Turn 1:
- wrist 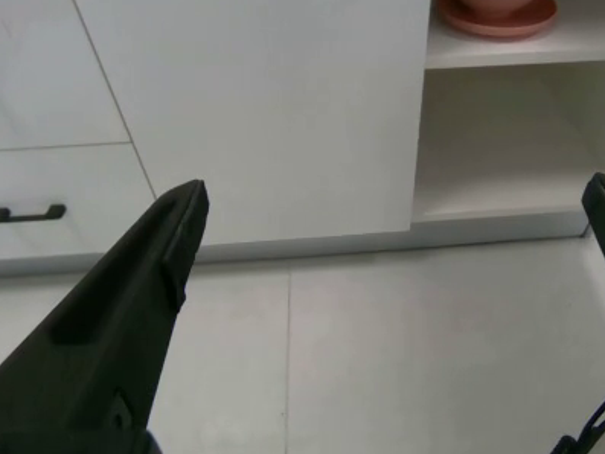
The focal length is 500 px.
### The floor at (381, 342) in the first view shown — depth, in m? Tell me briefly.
It's roughly 0.79 meters from the lens.

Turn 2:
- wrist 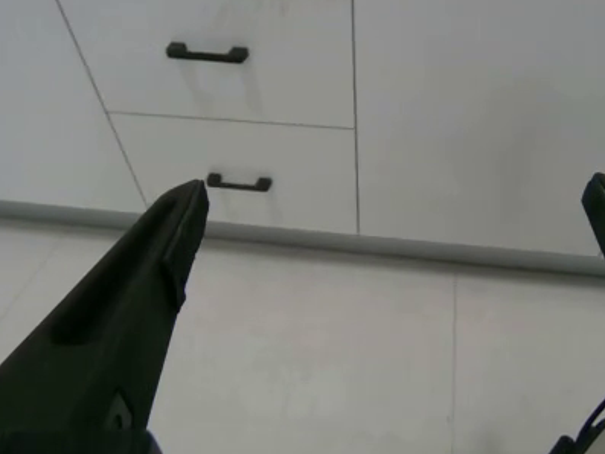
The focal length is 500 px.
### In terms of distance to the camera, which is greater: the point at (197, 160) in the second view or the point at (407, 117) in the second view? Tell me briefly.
The point at (197, 160) in the second view is further.

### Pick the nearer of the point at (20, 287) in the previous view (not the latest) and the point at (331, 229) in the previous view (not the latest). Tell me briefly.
The point at (331, 229) in the previous view (not the latest) is the nearer one.

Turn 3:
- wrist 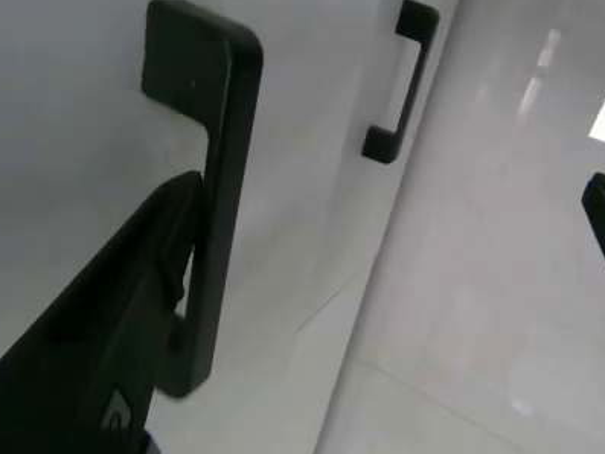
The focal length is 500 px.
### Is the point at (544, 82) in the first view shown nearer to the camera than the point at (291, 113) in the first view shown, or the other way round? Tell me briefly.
The point at (291, 113) in the first view shown, it seems.

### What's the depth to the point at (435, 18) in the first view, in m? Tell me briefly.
Depth: 0.68 meters.

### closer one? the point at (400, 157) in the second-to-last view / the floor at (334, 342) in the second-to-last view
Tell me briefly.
Going with the point at (400, 157) in the second-to-last view.

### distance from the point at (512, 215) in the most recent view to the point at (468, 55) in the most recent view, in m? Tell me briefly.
Straight line: 0.17 meters.

